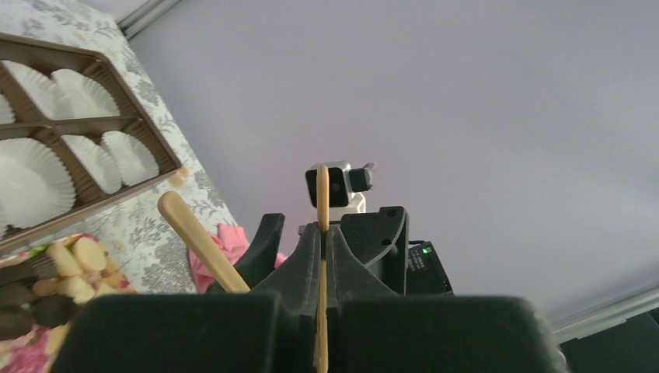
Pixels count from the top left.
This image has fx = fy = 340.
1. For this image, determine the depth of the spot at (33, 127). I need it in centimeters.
The spot at (33, 127) sits 34 cm from the camera.
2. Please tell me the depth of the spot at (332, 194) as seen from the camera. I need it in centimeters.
The spot at (332, 194) is at a depth of 32 cm.
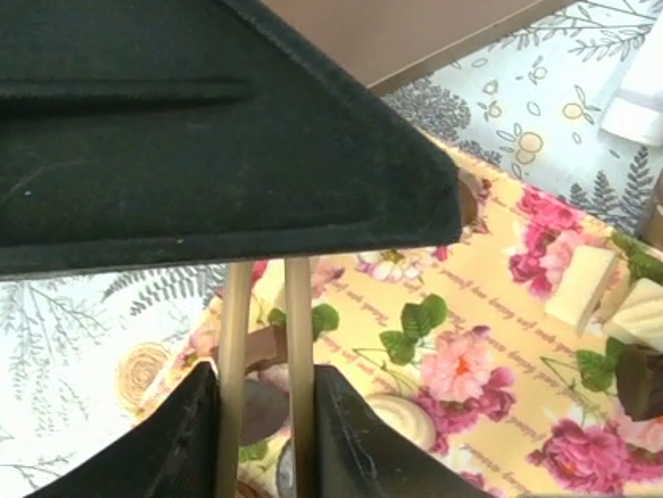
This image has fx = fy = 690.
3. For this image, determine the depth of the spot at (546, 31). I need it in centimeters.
The spot at (546, 31) sits 36 cm from the camera.
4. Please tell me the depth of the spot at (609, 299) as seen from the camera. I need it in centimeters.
The spot at (609, 299) is at a depth of 30 cm.
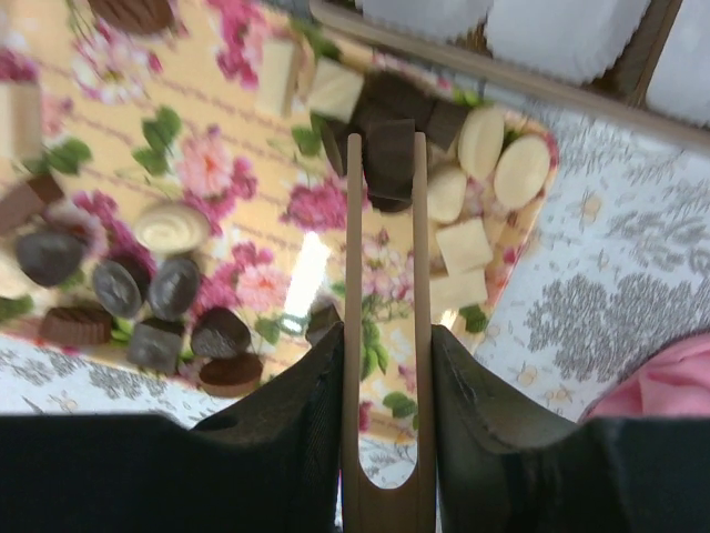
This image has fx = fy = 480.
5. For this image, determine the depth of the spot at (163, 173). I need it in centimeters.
The spot at (163, 173) sits 27 cm from the camera.
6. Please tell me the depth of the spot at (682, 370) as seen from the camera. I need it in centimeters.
The spot at (682, 370) is at a depth of 29 cm.
